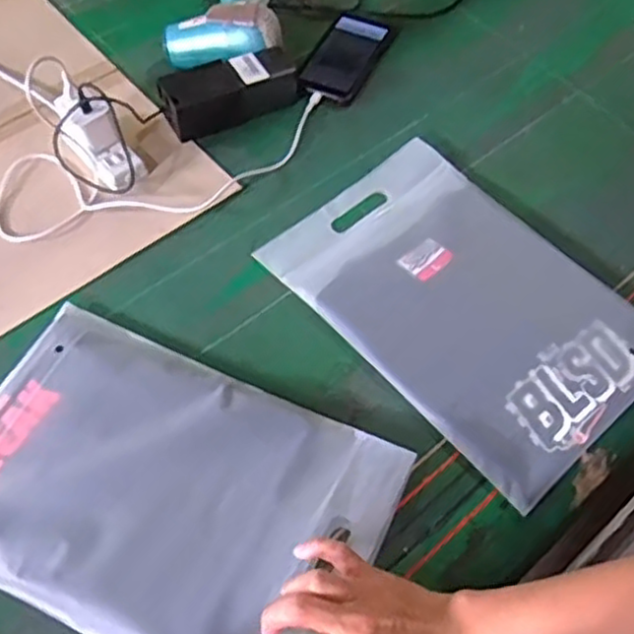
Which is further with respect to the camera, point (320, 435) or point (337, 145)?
point (337, 145)

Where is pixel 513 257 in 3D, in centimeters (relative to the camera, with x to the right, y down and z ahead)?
(20.3, -6.1, 72.3)

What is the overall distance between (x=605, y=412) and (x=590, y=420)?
19mm

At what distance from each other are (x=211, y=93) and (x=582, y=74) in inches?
18.52

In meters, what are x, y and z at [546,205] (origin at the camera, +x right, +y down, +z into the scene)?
(0.254, -0.123, 0.772)

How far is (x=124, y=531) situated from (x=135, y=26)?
2.186 feet

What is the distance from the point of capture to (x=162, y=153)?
816mm

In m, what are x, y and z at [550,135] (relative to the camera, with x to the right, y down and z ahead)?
(0.274, -0.212, 0.820)

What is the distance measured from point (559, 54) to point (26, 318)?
722mm

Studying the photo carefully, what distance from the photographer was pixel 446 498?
0.615 meters

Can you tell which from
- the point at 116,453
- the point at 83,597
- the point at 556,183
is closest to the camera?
the point at 83,597

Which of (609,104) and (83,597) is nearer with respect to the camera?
(83,597)

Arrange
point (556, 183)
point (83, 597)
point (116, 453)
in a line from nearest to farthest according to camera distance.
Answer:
point (83, 597), point (116, 453), point (556, 183)

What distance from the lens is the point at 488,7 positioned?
96.0 centimetres

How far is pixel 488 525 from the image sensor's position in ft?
1.962

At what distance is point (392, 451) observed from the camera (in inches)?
24.00

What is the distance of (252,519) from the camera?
57.1 centimetres

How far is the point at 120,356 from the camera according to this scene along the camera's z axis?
0.661 m

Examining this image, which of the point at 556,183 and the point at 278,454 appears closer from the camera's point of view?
the point at 278,454

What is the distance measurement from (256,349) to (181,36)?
0.412m

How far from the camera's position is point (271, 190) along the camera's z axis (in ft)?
2.575

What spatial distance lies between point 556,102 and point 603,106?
0.186ft

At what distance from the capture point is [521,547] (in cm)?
60.0
